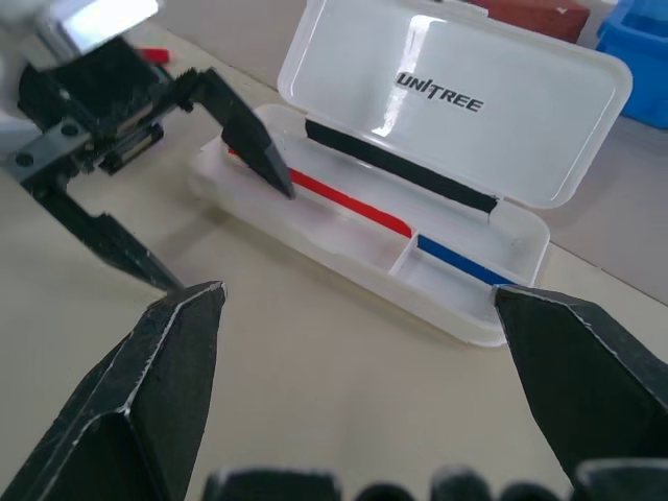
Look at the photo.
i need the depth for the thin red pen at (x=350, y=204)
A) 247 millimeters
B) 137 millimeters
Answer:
A) 247 millimeters
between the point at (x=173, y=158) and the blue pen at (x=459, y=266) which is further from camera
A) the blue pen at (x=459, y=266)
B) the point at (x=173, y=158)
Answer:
B) the point at (x=173, y=158)
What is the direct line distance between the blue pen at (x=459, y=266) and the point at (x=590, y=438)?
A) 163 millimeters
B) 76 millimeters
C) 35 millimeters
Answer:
A) 163 millimeters
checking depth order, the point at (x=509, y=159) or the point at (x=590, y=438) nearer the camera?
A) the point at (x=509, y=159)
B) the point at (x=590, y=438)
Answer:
B) the point at (x=590, y=438)
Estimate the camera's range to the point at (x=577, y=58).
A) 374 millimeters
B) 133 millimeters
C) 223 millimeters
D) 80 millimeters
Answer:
C) 223 millimeters
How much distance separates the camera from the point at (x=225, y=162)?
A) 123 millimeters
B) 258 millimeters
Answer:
B) 258 millimeters
